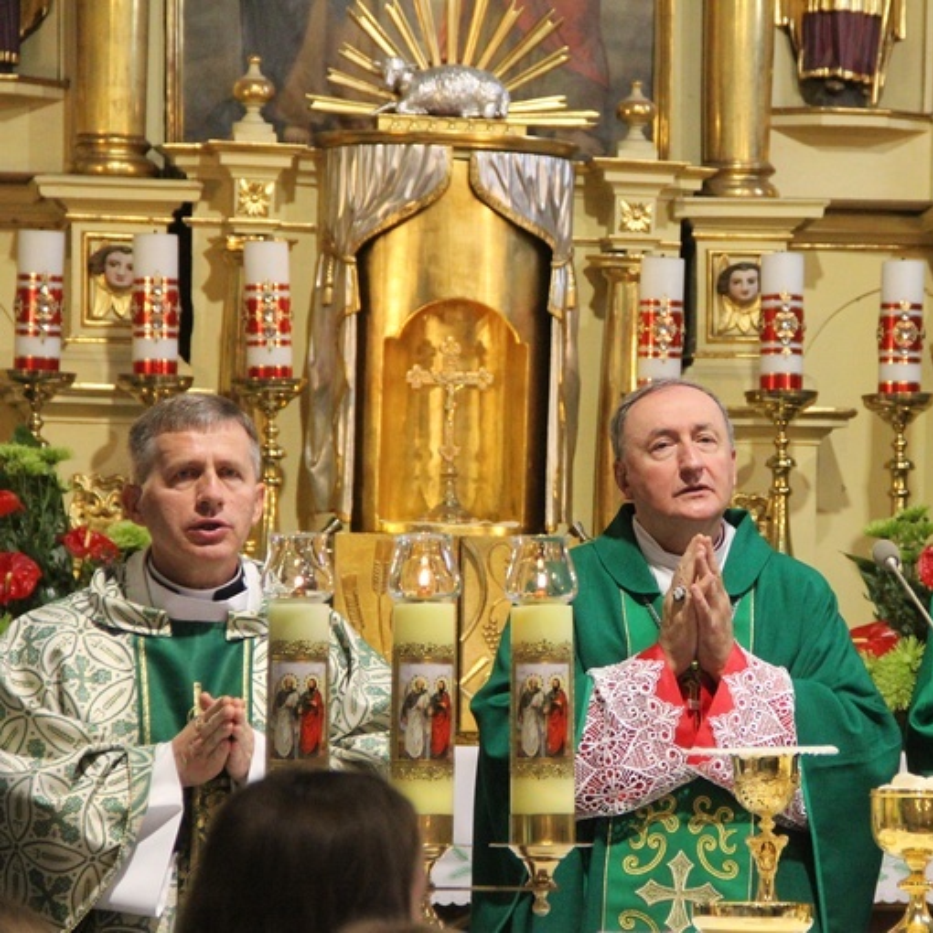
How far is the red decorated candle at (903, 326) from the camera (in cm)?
1352.5
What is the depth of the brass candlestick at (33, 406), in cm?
1322.1
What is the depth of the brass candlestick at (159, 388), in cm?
1338.3
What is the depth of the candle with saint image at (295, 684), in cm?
688.4
